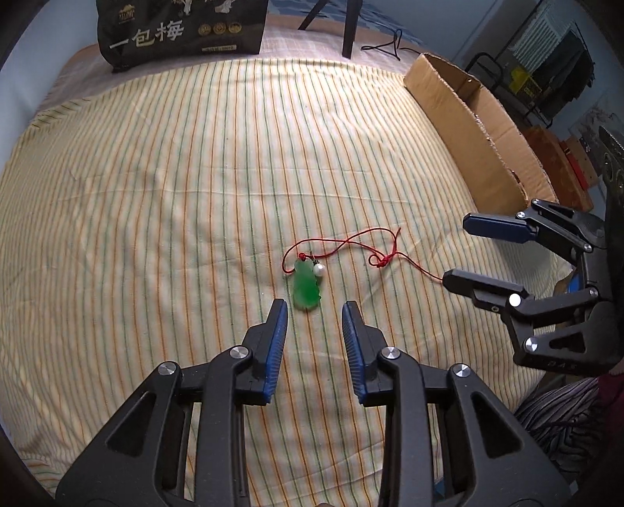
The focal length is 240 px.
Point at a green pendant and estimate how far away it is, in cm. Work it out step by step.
Location: (306, 295)
Edge pixels: (306, 260), (306, 309)
Apparent span = 309 - 260 = 49 px
True span ≈ 3.2 cm
Depth = focal length * true span / apparent span = 240 * 3.2 / 49 = 15.7 cm
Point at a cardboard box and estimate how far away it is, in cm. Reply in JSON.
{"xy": [503, 175], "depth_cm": 17.2}
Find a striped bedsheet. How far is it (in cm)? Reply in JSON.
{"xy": [155, 201], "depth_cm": 14.2}
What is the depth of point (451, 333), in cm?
16.1
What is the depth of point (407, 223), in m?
0.18
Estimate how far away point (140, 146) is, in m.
0.15
